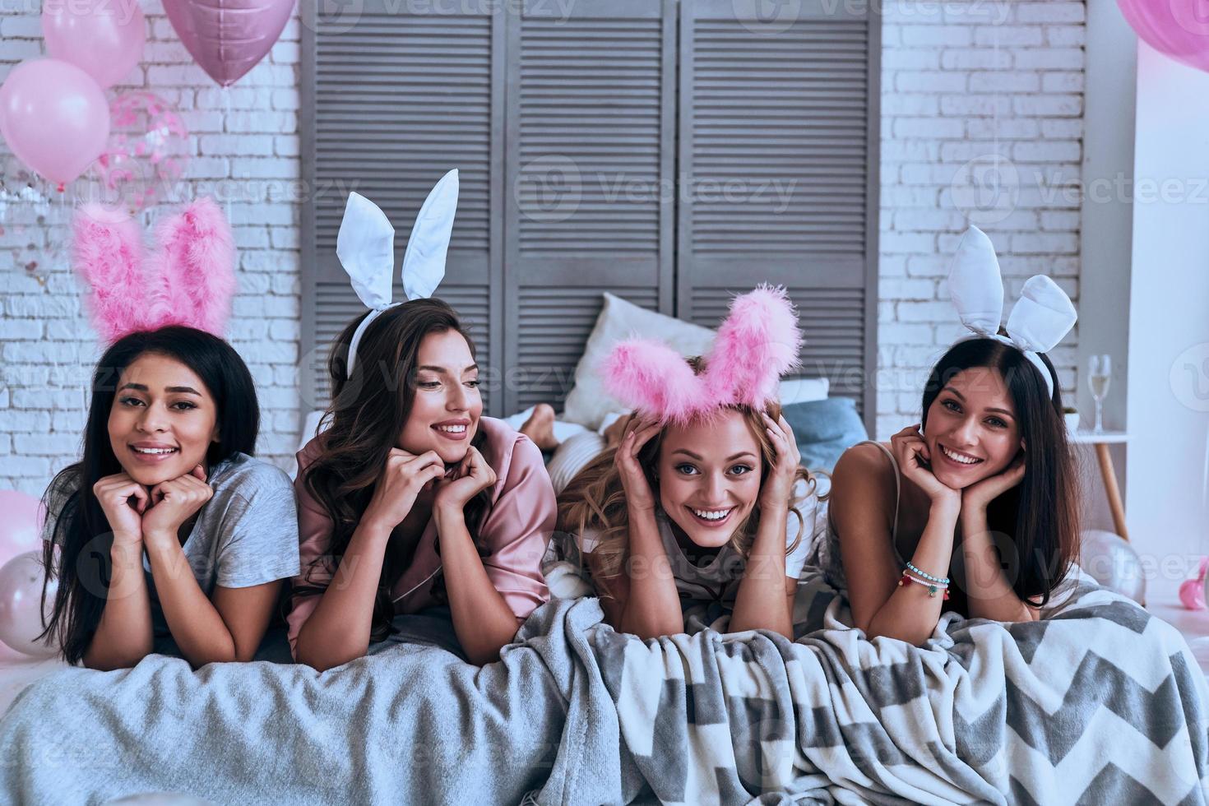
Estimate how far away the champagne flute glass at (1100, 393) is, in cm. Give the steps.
Opposite edges: (1100, 354), (1099, 433)
Physical span: about 25.0 cm
Span in the image = sqrt((1100 - 1099)^2 + (433 - 354)^2) = 79 px
Focal length: about 980 px
Distance = focal length * physical span / span in the image = 980 * 25.0 / 79 = 310.1 cm
